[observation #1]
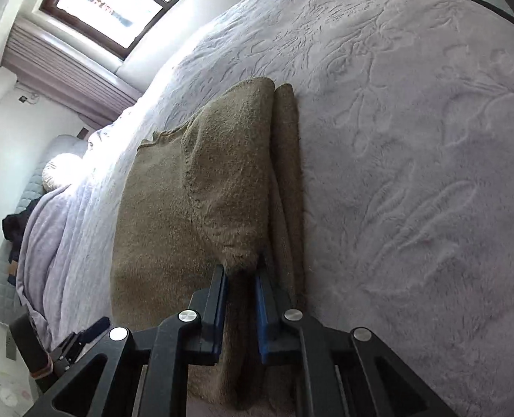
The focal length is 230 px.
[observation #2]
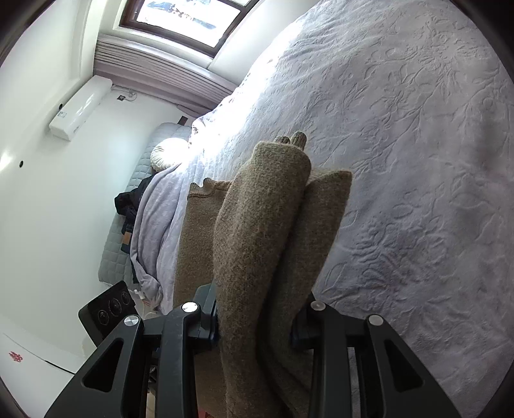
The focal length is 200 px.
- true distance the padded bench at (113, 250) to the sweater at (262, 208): 154cm
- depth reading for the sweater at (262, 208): 8cm
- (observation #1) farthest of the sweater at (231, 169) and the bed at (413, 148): the sweater
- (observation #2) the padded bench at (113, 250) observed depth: 119cm
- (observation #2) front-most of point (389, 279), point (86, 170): point (389, 279)
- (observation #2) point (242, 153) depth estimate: 63cm
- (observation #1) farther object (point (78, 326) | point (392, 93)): point (78, 326)
